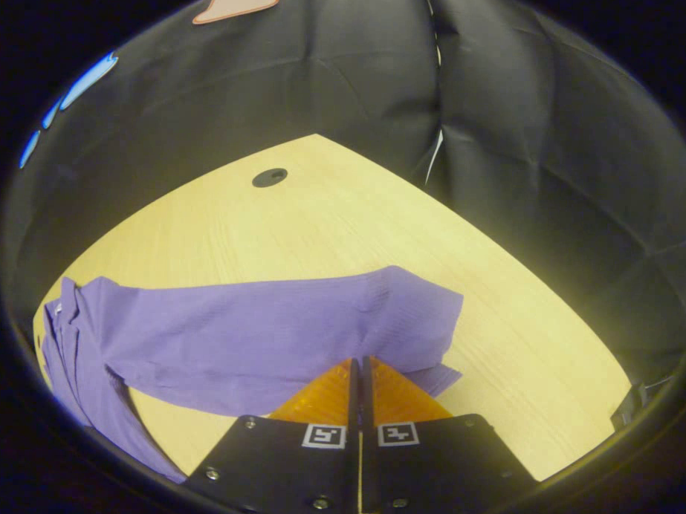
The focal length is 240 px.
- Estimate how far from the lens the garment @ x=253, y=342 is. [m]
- 0.158 m.
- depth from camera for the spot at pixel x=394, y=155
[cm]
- About 48.3 cm.
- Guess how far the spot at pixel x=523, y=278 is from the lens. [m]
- 0.161 m from the camera.
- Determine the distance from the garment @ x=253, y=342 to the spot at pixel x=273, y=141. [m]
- Straight line: 0.444 m.
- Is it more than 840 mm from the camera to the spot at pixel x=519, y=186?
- No.
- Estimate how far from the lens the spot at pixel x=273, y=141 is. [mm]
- Its depth is about 429 mm.
